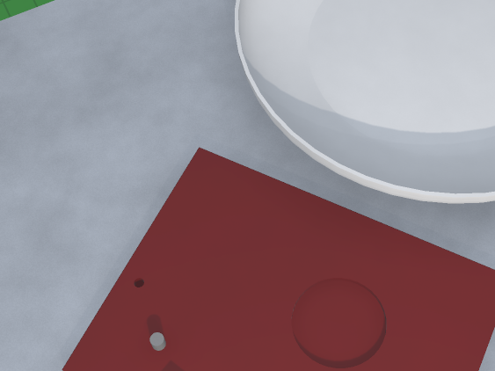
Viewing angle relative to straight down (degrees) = 29°
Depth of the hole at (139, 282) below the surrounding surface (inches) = 0.2 in
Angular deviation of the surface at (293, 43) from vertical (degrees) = 74°
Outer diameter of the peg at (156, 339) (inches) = 0.3 in
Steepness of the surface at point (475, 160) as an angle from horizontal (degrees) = 16°
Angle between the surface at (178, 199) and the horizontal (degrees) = 0°
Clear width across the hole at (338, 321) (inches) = 2.2 in
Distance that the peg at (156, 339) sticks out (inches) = 0.3 in
